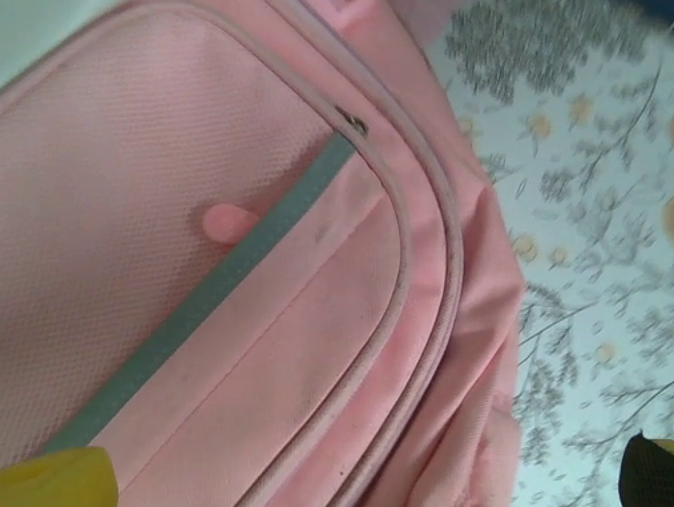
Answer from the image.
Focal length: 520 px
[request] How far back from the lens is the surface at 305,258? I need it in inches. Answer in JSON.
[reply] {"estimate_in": 6.9}
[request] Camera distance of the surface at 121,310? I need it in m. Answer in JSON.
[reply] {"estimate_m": 0.163}
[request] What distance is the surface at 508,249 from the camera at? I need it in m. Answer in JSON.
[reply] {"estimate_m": 0.202}
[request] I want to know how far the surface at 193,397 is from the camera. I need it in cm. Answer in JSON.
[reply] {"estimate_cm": 15.9}
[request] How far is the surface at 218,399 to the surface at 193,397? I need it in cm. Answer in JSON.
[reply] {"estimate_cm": 0.8}
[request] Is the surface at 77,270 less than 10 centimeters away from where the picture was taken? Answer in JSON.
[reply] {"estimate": false}
